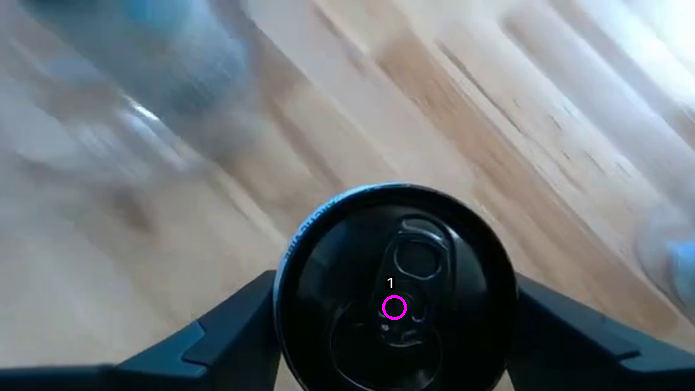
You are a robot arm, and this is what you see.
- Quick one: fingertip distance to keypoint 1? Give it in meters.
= 0.023
